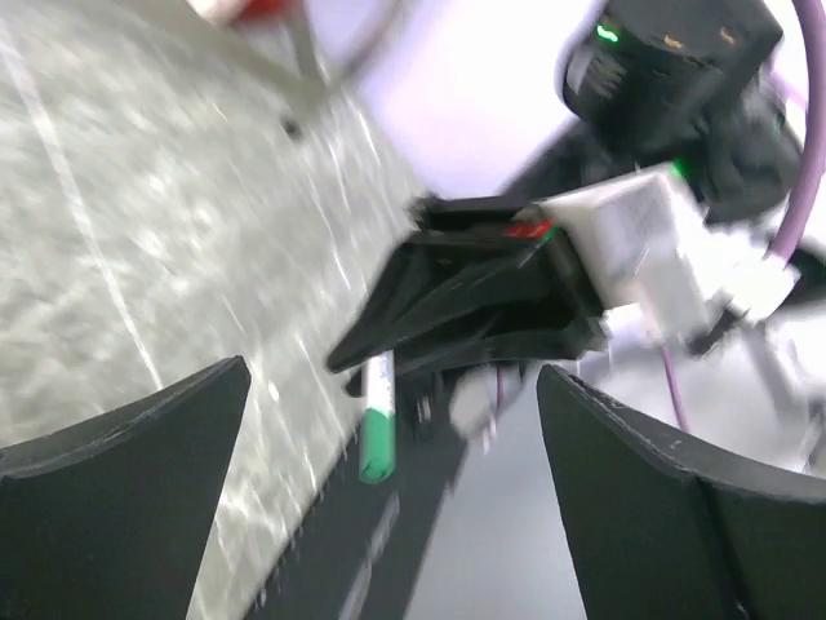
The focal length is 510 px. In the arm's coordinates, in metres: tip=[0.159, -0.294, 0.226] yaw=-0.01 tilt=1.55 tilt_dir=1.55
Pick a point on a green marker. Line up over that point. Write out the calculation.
Green marker: pixel (380, 373)
Where the gripper would land: (103, 512)
Offset right in the image ≈ 0.051 m
Offset up in the image ≈ 0.048 m
Image right, in the arm's axes = (cos(yaw), sin(yaw)) = (cos(-0.01), sin(-0.01)) = (1.000, -0.010)
Image up, in the arm's axes = (-sin(yaw), cos(yaw)) = (0.010, 1.000)
Move = offset right × image right + offset up × image up = 0.051 × (1.000, -0.010) + 0.048 × (0.010, 1.000) = (0.051, 0.047) m
Target = tip + move = (0.159, -0.294) + (0.051, 0.047) = (0.210, -0.247) m
Length of the move = √(0.051² + 0.047²) = 0.069 m
Lined up already (within 0.02 m)? 0.069 ≥ 0.02, so no
